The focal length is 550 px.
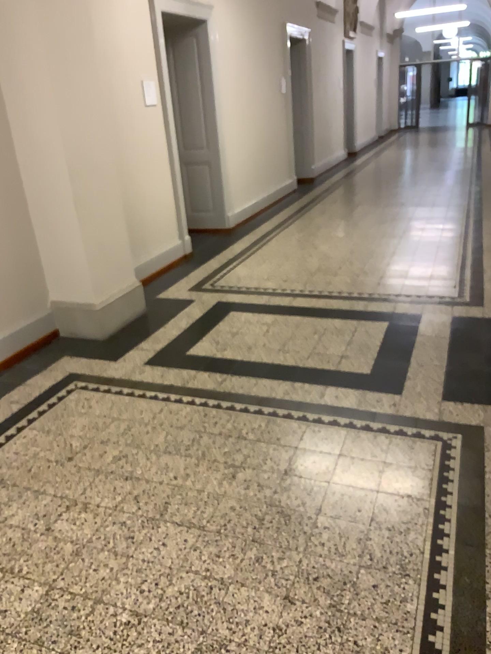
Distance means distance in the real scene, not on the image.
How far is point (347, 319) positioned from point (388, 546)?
221 cm

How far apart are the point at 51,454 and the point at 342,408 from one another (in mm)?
1477

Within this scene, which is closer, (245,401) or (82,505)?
(82,505)

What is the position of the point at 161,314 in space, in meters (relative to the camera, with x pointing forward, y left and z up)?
(4.36, 0.68, 0.09)

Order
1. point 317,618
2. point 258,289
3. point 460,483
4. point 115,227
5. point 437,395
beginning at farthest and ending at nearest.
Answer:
point 258,289
point 115,227
point 437,395
point 460,483
point 317,618

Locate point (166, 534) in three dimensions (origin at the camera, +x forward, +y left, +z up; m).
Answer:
(2.12, 0.31, -0.81)

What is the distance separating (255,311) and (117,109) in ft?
6.11

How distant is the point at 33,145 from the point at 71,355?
139 cm

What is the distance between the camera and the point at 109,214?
3973mm

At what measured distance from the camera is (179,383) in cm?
327

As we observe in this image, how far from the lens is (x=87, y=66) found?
12.0ft

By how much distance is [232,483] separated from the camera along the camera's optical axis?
238 cm

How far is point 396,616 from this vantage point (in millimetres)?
1724

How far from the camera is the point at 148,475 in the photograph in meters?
2.46

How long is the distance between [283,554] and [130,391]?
5.08 ft

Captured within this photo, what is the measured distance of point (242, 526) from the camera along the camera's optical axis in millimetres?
2135

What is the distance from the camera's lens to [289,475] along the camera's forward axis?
2.41 meters

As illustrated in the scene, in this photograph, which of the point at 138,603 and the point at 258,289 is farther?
the point at 258,289

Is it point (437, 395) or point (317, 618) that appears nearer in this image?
point (317, 618)

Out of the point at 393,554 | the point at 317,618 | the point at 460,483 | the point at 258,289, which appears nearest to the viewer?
the point at 317,618

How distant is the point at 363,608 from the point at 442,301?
2.92m

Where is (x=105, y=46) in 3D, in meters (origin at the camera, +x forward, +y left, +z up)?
(3.89, 1.00, 1.98)

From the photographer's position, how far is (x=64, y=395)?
10.6ft
